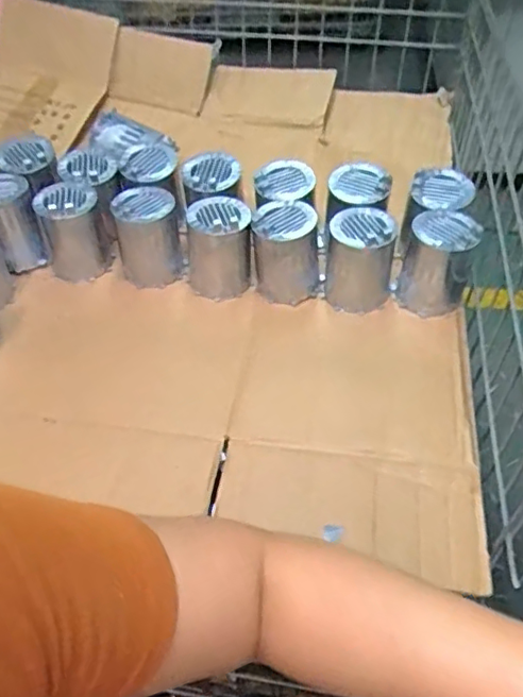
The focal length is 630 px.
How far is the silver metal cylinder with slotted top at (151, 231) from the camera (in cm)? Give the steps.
Edges: (140, 186), (159, 288)
True span: about 15.2 cm
Span in pixels = sqrt((159 - 140)^2 + (288 - 186)^2) = 104 px
Depth = focal length * true span / span in pixels = 630 * 15.2 / 104 = 92.1 cm
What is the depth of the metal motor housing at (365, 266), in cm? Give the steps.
Edges: (364, 206), (357, 313)
True span: about 14.8 cm
Span in pixels = sqrt((364 - 357)^2 + (313 - 206)^2) = 107 px
Depth = focal length * true span / span in pixels = 630 * 14.8 / 107 = 87.1 cm
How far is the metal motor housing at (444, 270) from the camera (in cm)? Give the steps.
Edges: (450, 211), (425, 317)
True span: about 15.0 cm
Span in pixels = sqrt((450 - 425)^2 + (317 - 211)^2) = 109 px
Depth = focal length * true span / span in pixels = 630 * 15.0 / 109 = 86.7 cm
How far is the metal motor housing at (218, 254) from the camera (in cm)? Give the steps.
Edges: (218, 195), (218, 300)
True span: about 15.1 cm
Span in pixels = 300 - 195 = 105 px
Depth = focal length * true span / span in pixels = 630 * 15.1 / 105 = 90.6 cm
